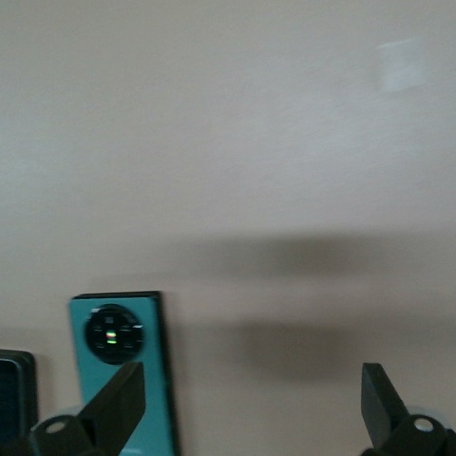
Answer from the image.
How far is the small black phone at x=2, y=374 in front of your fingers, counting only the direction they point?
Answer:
It's 11.7 centimeters.
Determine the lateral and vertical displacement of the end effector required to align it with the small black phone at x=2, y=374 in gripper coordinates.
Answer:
Shift 20.5 centimeters left and 6.0 centimeters down.
